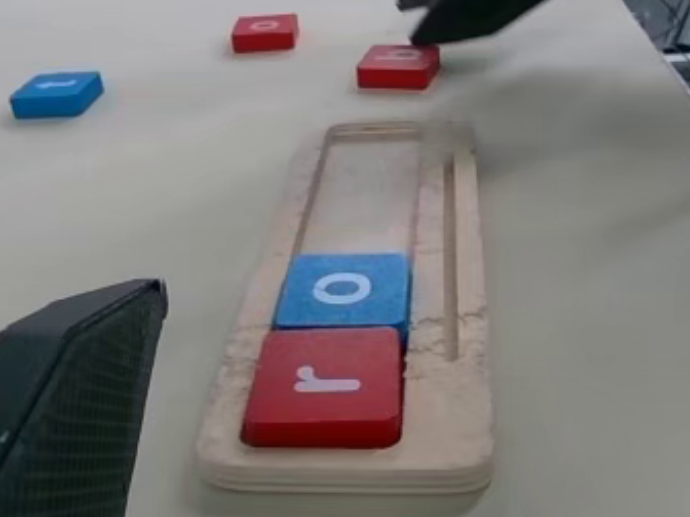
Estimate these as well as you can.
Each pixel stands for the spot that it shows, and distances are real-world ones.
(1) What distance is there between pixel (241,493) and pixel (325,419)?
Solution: about 2.3 cm
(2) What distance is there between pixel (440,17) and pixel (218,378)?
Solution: about 19.0 cm
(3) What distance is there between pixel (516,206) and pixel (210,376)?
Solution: about 10.9 cm
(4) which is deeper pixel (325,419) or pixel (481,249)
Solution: pixel (481,249)
